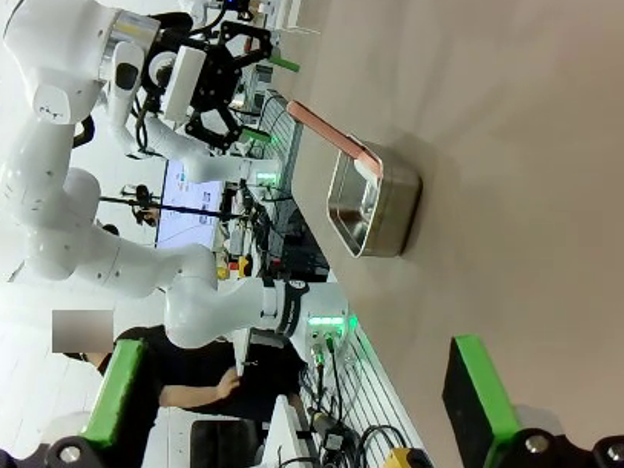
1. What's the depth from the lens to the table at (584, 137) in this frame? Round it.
0.39 metres
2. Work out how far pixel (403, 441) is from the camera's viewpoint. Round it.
0.89 metres
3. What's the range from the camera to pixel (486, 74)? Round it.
0.54 metres
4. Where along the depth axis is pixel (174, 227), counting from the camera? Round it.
3.09 metres
